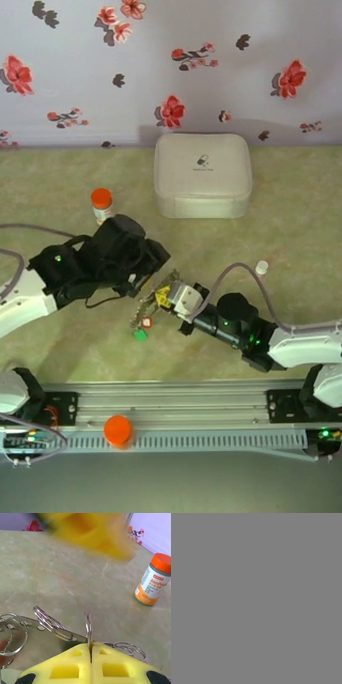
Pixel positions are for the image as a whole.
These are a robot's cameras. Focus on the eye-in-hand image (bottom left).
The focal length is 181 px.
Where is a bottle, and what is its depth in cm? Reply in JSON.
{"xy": [155, 579], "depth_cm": 36.4}
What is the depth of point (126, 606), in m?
0.382
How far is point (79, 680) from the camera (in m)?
0.060
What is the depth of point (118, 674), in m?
0.073
